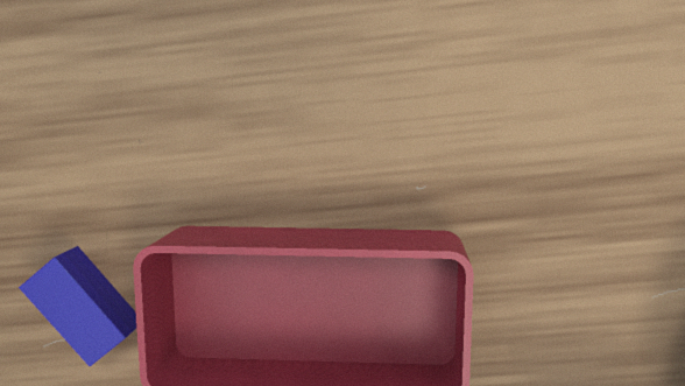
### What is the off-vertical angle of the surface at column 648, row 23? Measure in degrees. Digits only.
90

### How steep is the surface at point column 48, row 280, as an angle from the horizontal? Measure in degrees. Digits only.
0

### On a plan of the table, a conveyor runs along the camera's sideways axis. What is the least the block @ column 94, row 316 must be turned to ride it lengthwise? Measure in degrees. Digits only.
51

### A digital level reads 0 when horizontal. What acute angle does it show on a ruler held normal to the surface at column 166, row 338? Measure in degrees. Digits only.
0

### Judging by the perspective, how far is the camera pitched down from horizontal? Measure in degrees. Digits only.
80

